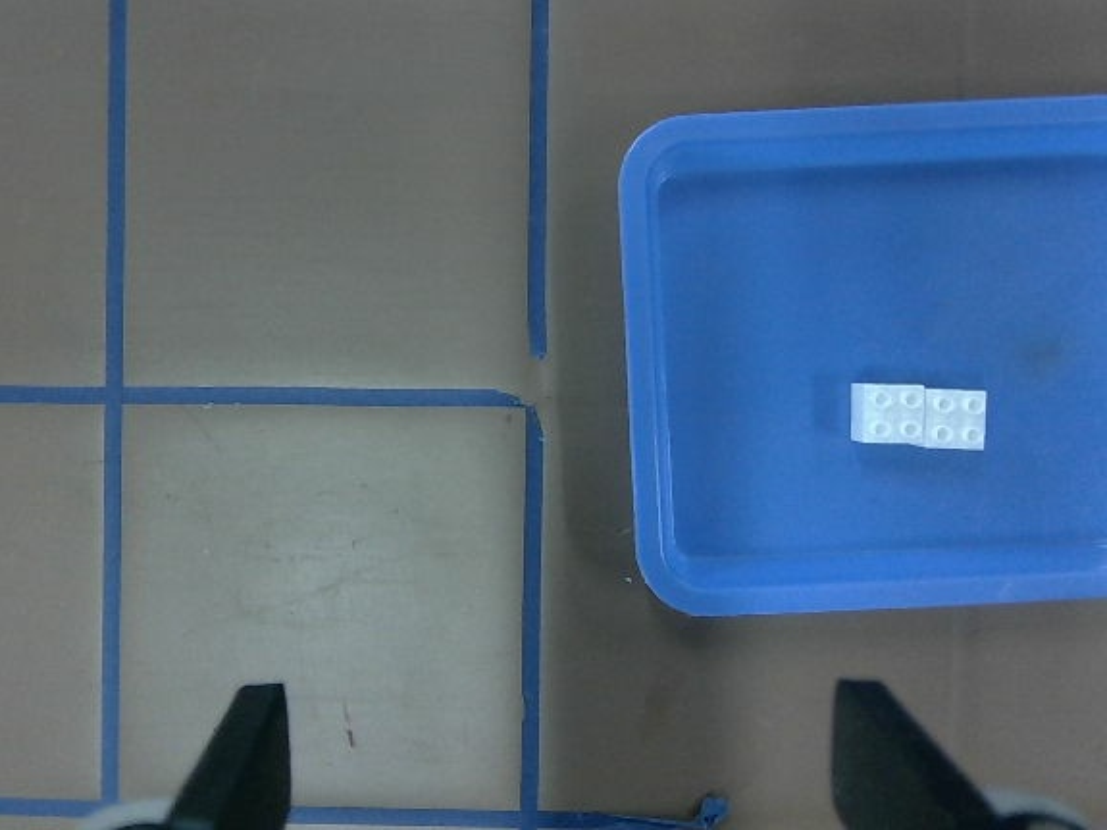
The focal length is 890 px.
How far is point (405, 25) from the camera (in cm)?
50.8
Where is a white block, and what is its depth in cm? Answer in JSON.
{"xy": [955, 424], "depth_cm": 48.0}
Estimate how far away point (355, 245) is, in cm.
50.9
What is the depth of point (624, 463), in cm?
50.6
